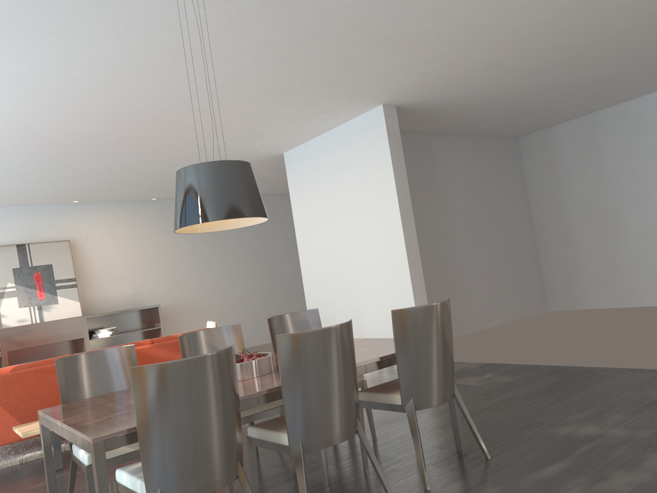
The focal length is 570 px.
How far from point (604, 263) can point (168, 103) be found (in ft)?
23.7

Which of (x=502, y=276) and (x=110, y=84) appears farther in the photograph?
(x=502, y=276)

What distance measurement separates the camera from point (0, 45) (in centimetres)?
398

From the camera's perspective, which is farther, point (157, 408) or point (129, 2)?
point (129, 2)

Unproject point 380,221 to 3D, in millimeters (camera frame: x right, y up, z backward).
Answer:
(641, 253, -7056)

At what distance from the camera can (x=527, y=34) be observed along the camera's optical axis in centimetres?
532

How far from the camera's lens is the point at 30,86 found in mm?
4746

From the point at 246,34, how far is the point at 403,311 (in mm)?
2560

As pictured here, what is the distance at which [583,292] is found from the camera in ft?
31.3

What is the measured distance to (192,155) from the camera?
26.0 ft

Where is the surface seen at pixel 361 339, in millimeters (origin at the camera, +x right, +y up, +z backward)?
(241, -718, -4155)

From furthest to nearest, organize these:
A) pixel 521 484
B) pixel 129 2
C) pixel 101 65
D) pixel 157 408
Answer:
pixel 101 65, pixel 129 2, pixel 521 484, pixel 157 408

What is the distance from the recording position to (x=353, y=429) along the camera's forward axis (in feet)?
9.53

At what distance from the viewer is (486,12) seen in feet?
15.3

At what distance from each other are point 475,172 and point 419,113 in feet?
7.56

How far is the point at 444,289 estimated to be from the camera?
28.1 ft

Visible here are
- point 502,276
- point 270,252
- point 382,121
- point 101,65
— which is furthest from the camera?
point 270,252

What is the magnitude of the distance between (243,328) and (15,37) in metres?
8.42

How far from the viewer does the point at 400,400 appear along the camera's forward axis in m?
3.23

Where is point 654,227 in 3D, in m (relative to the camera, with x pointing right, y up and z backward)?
(4.90, 0.21, -8.56)

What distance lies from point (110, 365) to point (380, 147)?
434 cm

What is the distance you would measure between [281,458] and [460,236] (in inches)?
227

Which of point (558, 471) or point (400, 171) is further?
point (400, 171)
